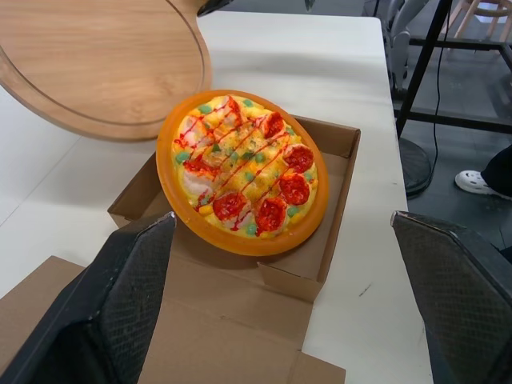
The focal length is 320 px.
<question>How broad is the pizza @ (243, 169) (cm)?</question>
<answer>Approximately 16.1 centimeters.</answer>
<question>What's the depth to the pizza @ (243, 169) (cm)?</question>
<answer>I'd say 27.4 centimeters.</answer>
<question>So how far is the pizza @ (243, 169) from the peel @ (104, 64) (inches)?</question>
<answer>Straight line: 6.3 inches.</answer>
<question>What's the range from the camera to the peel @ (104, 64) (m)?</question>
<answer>Maybe 0.284 meters.</answer>
